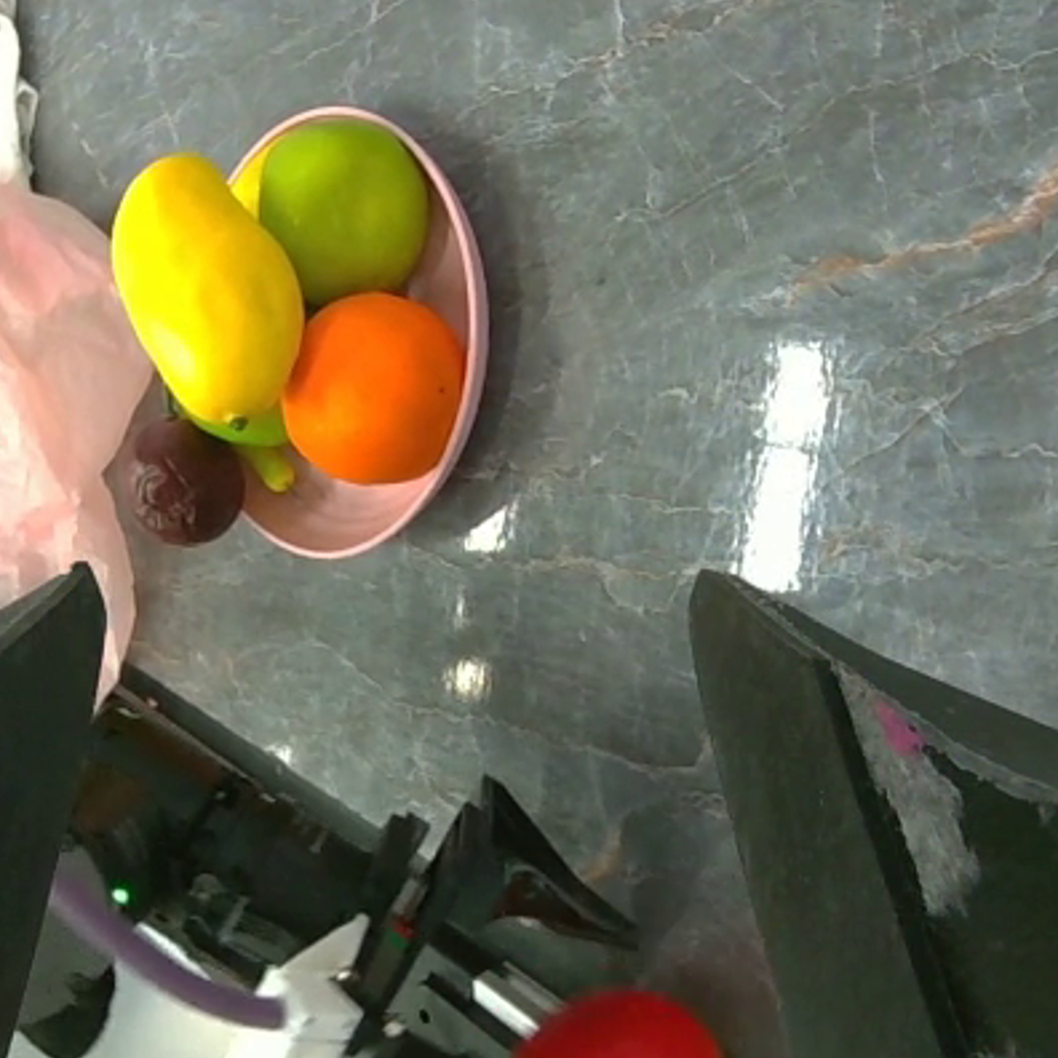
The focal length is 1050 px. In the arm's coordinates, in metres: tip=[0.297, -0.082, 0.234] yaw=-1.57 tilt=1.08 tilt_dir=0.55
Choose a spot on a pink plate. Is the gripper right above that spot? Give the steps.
Pink plate: at (370, 533)
Spot straight below the gripper: (929, 518)
Gap right in the image ≈ -0.226 m
Gap up in the image ≈ -0.015 m
Image right, in the arm's axes = (cos(yaw), sin(yaw)) = (cos(-1.57), sin(-1.57)) = (0.001, -1.000)
Image up, in the arm's axes = (-sin(yaw), cos(yaw)) = (1.000, 0.001)
Move = gap right × image right + gap up × image up = -0.226 × (0.001, -1.000) + (-0.015) × (1.000, 0.001) = (-0.015, 0.226) m
Target = tip + move = (0.297, -0.082) + (-0.015, 0.226) = (0.282, 0.144) m
Length of the move = √((-0.015)² + 0.226²) = 0.226 m
Lined up (within 0.02 m)? 0.226 ≥ 0.02, so no
